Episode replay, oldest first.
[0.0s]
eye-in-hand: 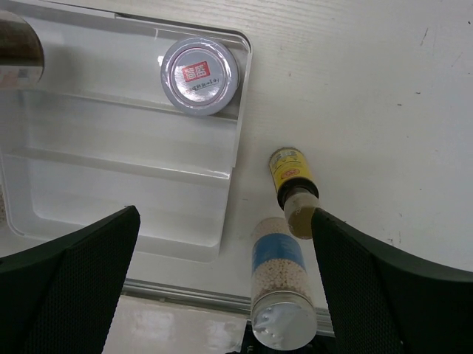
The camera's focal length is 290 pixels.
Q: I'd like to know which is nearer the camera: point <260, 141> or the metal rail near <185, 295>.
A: point <260, 141>
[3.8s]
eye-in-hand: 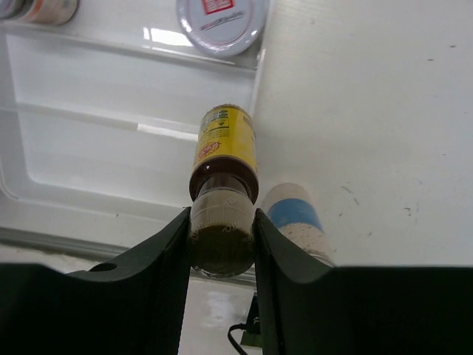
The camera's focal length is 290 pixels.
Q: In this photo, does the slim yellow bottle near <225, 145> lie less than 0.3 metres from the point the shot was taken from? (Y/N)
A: Y
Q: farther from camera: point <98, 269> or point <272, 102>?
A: point <272, 102>
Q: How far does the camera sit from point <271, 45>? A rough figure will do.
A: roughly 0.29 metres
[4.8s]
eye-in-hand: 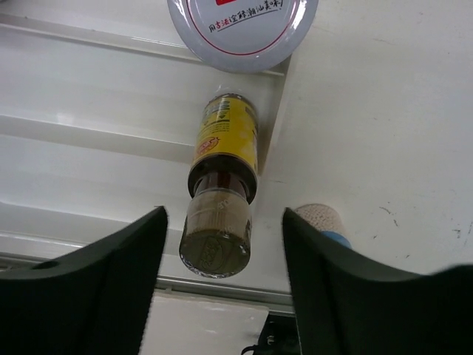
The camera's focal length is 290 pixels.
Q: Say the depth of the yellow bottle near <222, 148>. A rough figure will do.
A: roughly 0.15 metres
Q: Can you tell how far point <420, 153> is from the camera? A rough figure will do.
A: roughly 0.25 metres
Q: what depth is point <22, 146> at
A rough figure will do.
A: roughly 0.26 metres
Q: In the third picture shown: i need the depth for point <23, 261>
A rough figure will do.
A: roughly 0.35 metres
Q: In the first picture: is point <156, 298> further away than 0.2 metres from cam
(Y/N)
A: Y
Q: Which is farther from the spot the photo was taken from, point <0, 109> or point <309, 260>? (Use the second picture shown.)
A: point <0, 109>
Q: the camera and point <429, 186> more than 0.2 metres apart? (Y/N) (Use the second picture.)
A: Y
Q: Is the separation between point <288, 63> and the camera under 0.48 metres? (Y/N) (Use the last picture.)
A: Y
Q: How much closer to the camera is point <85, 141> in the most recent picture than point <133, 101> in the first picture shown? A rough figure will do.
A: 0.07 metres
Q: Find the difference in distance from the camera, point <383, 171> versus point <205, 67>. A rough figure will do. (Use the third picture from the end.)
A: roughly 0.12 metres
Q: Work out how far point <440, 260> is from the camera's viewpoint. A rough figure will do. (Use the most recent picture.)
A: roughly 0.32 metres
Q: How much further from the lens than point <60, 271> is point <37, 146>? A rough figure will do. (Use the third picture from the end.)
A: roughly 0.27 metres
